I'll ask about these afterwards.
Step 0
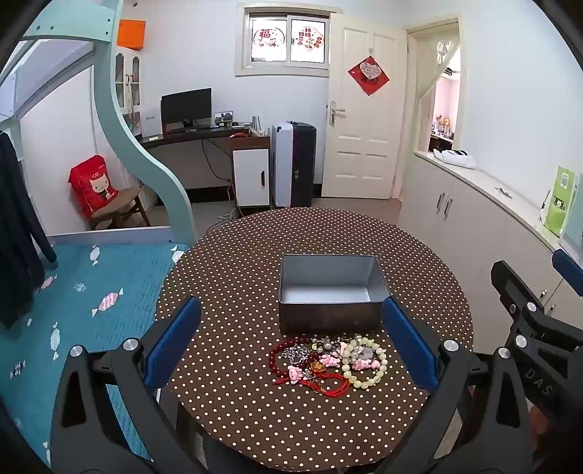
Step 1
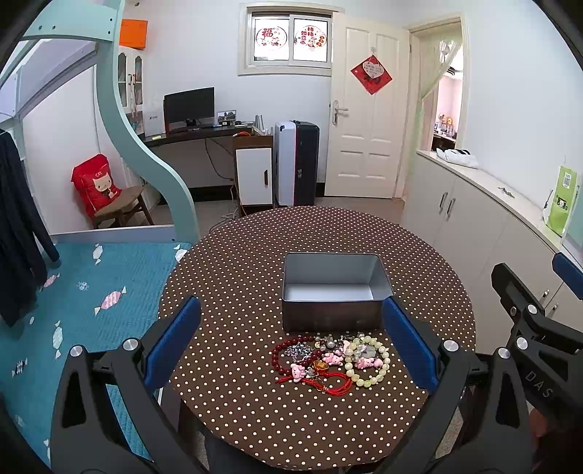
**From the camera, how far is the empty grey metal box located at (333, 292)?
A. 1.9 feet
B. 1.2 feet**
B

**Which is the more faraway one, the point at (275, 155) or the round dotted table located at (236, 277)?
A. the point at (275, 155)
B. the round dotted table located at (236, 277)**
A

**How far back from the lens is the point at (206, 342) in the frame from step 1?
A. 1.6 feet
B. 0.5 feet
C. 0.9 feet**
C

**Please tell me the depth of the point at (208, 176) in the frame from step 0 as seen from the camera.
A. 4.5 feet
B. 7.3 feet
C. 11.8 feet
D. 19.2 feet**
B

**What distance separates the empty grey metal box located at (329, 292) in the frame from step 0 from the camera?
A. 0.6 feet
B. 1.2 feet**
B

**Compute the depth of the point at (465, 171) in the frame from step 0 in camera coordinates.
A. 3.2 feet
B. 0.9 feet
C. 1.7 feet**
A

